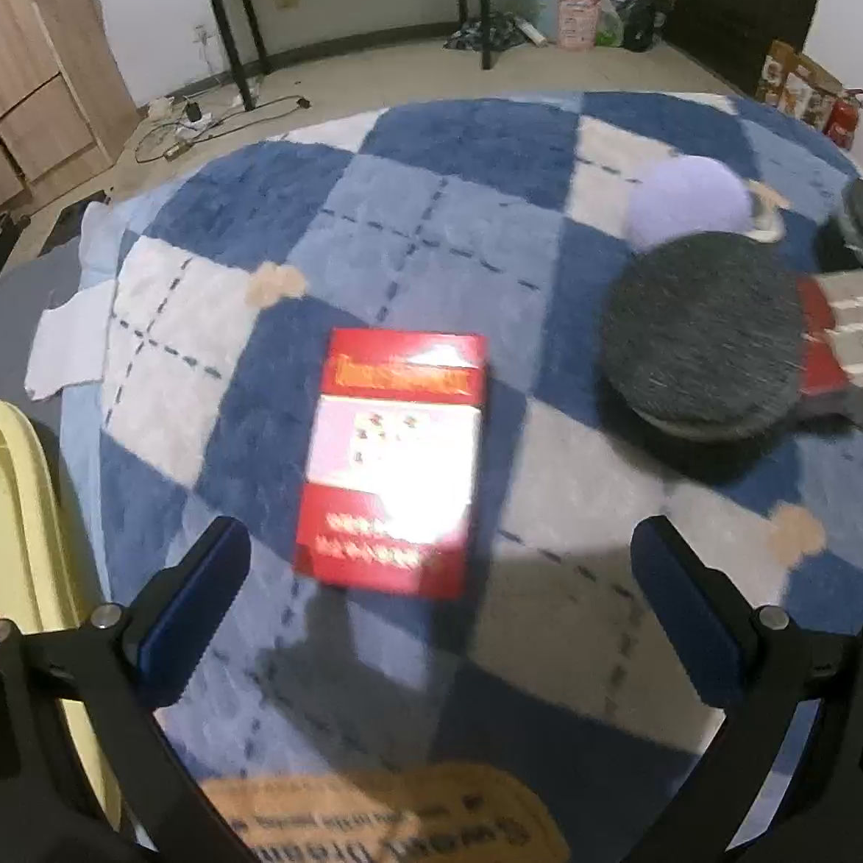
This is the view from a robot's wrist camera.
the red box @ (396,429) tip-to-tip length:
0.08m.
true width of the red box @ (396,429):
0.05m.
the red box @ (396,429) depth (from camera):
0.14m.
